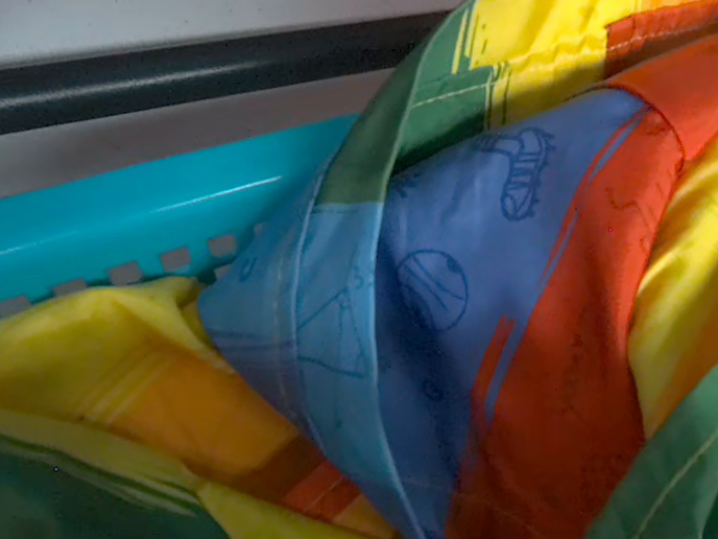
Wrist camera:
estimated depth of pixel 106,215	17.4 cm
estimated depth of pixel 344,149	15.8 cm
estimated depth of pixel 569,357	14.5 cm
